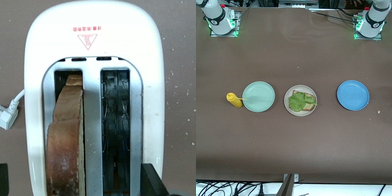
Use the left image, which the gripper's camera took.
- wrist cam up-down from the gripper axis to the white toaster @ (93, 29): Up 106 millimetres
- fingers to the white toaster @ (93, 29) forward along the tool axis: 36 millimetres
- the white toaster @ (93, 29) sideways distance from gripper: Right 14 millimetres
